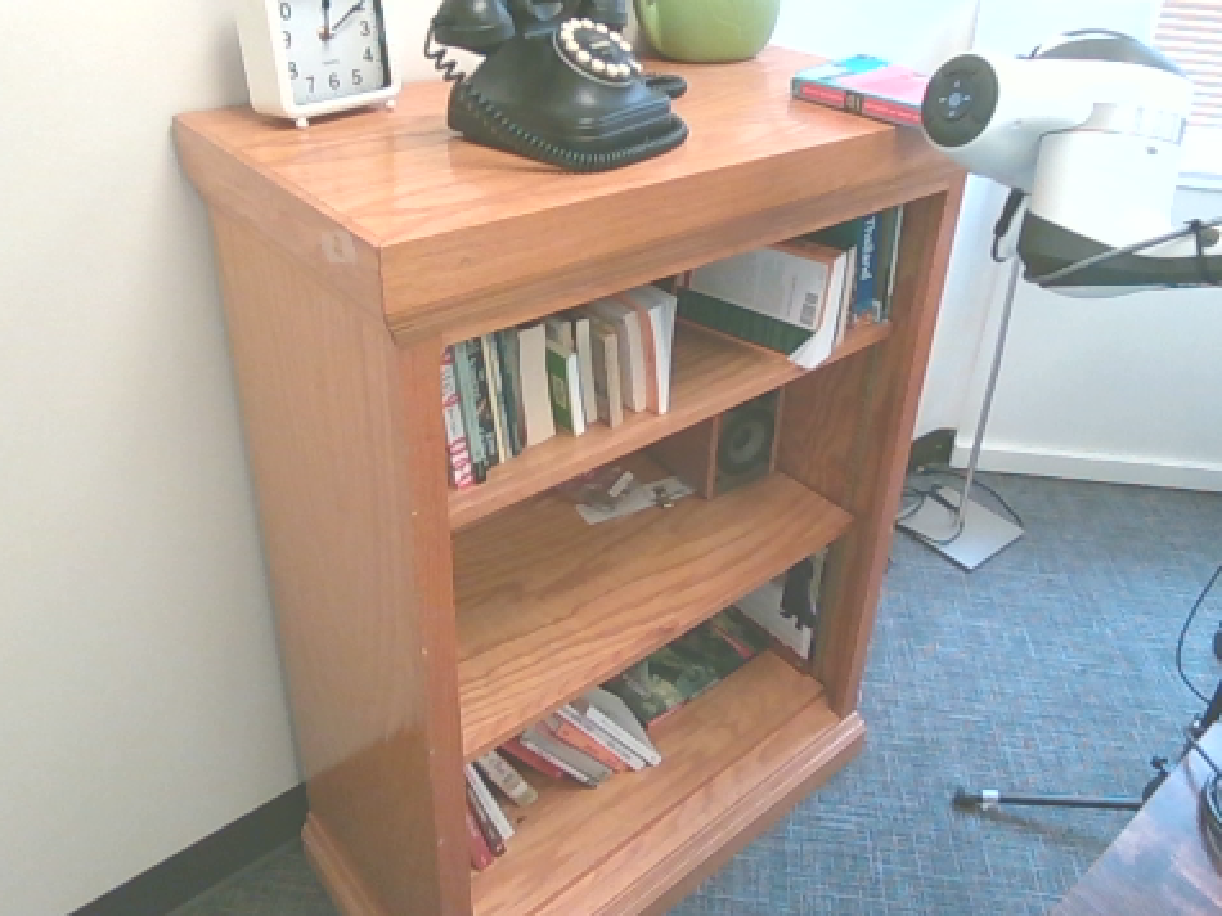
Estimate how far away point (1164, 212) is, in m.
0.72
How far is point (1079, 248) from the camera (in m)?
0.73
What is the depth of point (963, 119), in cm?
75.2
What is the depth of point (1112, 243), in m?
0.72
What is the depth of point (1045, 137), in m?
0.75
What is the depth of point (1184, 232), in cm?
69.1
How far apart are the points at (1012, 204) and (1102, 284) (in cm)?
18.1
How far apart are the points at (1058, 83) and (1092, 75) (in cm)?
2.2
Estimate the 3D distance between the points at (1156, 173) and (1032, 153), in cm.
9.6
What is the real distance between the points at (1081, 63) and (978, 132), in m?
0.08
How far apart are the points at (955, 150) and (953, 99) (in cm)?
3.7
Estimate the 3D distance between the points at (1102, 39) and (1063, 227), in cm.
13.5
